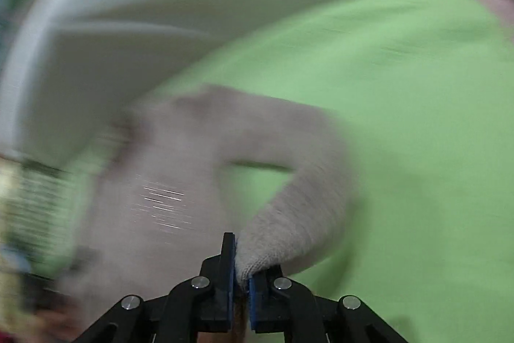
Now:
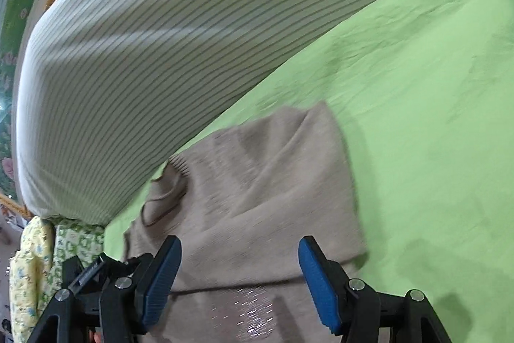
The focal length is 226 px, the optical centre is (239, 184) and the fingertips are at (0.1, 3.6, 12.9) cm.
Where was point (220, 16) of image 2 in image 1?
[195, 21]
